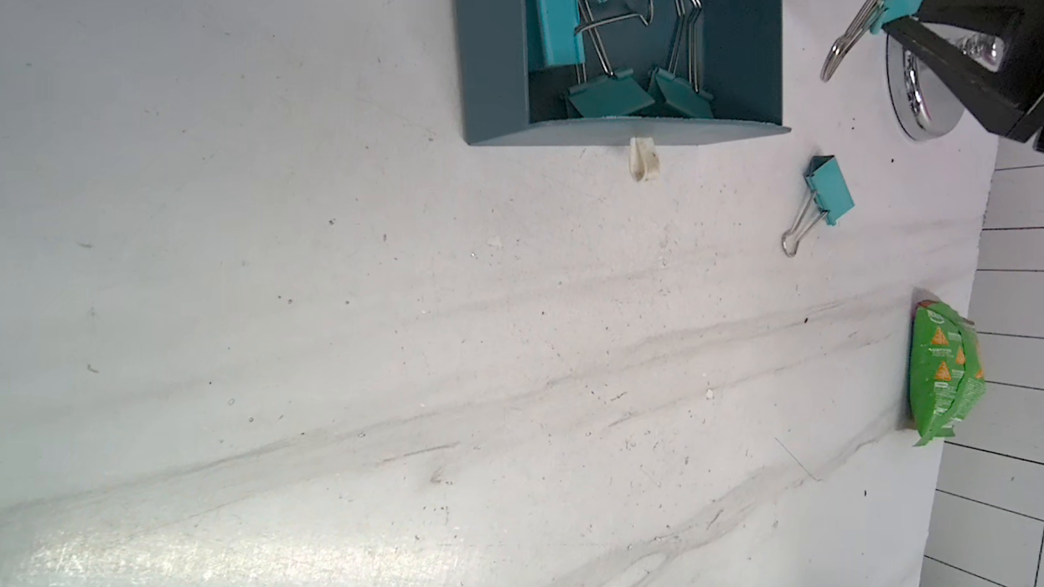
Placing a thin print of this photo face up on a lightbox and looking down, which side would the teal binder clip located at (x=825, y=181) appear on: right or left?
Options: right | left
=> right
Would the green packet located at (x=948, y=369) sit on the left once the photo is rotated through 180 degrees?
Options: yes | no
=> yes
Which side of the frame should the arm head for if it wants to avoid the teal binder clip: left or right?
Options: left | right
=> left
